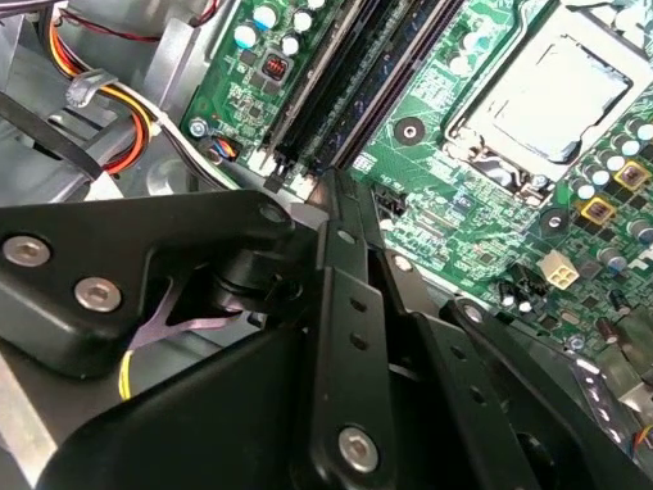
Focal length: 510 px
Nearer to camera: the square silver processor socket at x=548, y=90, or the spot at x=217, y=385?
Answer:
the spot at x=217, y=385
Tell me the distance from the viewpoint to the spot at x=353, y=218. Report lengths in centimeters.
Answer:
14.2 centimeters
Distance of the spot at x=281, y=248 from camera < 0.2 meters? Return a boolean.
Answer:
true
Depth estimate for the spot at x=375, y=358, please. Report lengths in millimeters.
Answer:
84 millimeters
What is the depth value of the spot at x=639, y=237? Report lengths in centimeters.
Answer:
21.8 centimeters
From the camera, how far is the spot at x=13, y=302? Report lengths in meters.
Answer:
0.067 meters
